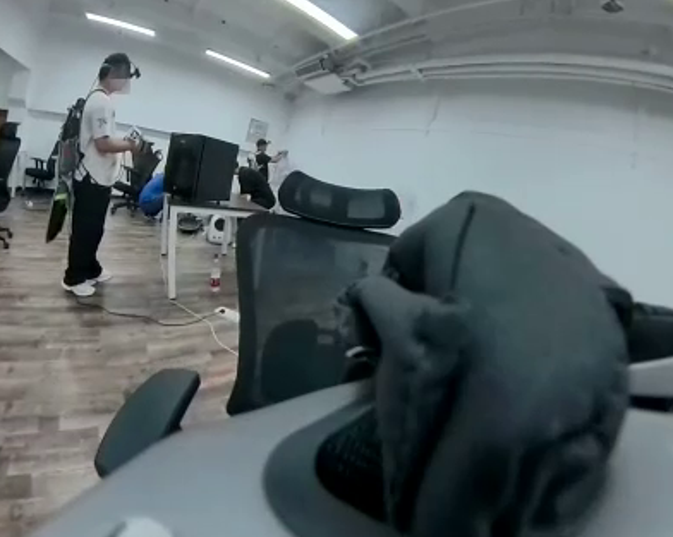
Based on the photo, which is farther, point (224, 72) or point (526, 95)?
point (224, 72)

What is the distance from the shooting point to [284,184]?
0.73 metres

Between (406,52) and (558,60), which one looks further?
(406,52)

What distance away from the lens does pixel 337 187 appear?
79.9 cm

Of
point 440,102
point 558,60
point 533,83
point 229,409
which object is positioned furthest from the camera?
point 440,102

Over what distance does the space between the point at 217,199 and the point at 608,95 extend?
149.84 inches

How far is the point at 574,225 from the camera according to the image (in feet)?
5.68

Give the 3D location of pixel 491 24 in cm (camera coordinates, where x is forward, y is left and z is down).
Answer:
(188.0, -157.9, -288.7)

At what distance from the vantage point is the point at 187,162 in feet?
6.16

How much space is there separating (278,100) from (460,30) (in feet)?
15.54

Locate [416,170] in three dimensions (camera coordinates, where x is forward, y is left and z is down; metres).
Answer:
(3.191, -1.018, -1.319)

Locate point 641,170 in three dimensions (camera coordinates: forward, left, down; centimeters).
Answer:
(116.0, -264.2, -86.4)

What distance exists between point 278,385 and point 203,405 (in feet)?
2.58

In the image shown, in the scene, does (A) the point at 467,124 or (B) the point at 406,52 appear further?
(B) the point at 406,52

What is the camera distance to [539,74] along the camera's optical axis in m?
1.54

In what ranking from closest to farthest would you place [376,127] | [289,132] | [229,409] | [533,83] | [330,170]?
[229,409], [533,83], [376,127], [330,170], [289,132]

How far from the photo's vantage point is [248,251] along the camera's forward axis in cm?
71.5

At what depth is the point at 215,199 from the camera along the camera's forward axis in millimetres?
2064

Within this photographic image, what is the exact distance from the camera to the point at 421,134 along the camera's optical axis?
310.7cm

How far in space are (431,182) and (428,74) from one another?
4.543 ft

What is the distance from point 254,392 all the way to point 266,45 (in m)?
5.72

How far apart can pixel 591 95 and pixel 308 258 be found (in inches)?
123.42

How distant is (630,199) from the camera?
1.28m
